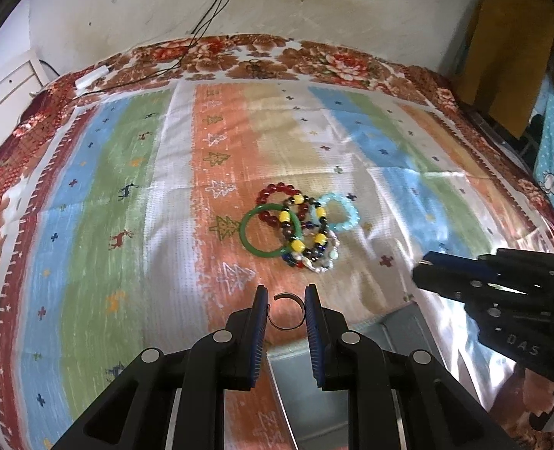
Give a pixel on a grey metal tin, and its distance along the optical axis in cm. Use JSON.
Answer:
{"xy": [307, 402], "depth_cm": 17.3}

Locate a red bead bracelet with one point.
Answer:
(278, 188)

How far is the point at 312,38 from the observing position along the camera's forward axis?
0.77 metres

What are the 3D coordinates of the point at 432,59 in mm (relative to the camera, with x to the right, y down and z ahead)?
(821, -913, 832)

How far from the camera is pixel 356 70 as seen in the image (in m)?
0.74

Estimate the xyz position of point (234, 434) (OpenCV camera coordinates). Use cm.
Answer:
(-4.0, 18.3, 14.4)

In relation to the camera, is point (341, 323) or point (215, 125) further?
point (215, 125)

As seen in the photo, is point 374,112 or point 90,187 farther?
point 374,112

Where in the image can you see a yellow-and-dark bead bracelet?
[304,228]

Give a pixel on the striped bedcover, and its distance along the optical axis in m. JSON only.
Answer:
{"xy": [128, 213], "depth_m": 0.274}

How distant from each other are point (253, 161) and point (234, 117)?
15.5cm

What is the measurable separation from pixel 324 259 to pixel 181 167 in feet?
0.83

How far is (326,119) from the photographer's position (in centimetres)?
48.9

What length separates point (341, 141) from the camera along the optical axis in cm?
43.6

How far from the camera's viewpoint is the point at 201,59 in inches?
25.15

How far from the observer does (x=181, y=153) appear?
363mm

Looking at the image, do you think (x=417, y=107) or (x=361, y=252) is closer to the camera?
(x=361, y=252)

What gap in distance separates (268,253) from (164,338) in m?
0.15

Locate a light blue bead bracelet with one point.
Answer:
(339, 213)

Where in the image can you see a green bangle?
[270, 230]

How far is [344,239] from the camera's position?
29.7 cm

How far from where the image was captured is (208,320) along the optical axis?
212 mm

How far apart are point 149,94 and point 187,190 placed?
413mm
